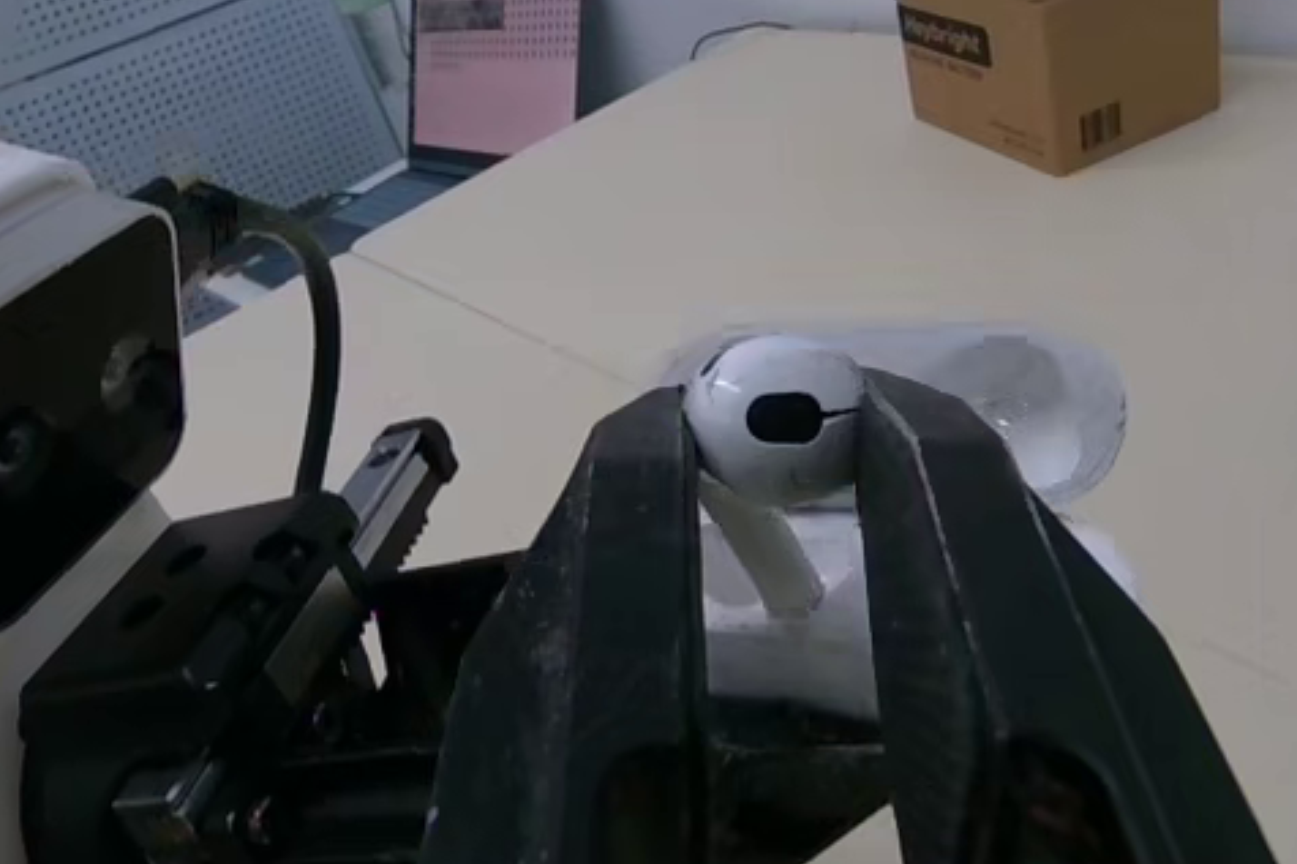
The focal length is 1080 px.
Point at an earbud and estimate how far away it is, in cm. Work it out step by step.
Pixel: (772, 407)
Edge pixels: (760, 502), (781, 337)
Apparent size = sqrt((781 - 760)**2 + (502 - 337)**2) = 166 px
Real size ~ 1.5 cm
Distance from the camera = focal length * real size / apparent size = 1080 * 1.5 / 166 = 9.8 cm
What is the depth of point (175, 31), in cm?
126.9
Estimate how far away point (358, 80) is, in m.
1.408
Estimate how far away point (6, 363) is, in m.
0.111
